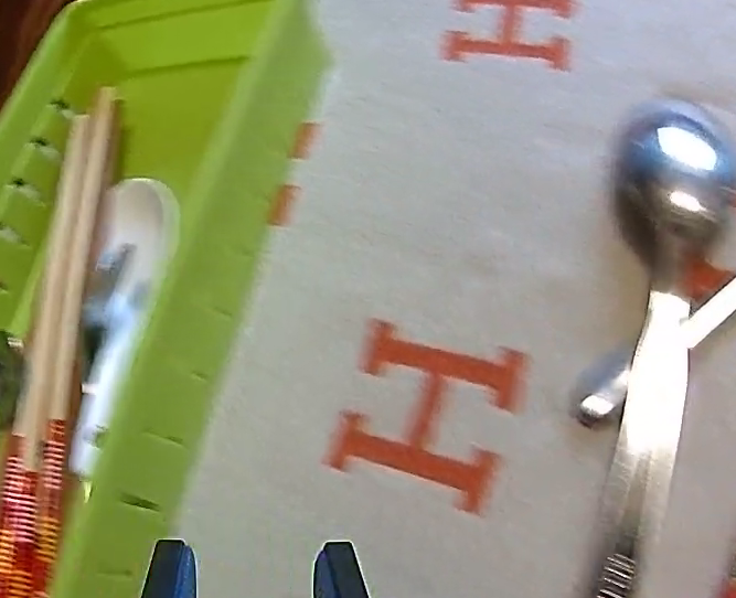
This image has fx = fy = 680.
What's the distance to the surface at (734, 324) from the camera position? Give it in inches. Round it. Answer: Approximately 7in.
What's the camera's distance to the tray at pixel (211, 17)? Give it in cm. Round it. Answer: Depth: 25cm.
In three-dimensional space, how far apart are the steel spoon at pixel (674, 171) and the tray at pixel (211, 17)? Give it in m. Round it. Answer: That's roughly 0.18m.
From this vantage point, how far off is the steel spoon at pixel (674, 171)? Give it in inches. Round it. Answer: 7in.
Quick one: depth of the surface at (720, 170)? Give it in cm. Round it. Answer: 18cm, roughly.
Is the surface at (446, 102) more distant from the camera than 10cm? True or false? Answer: true
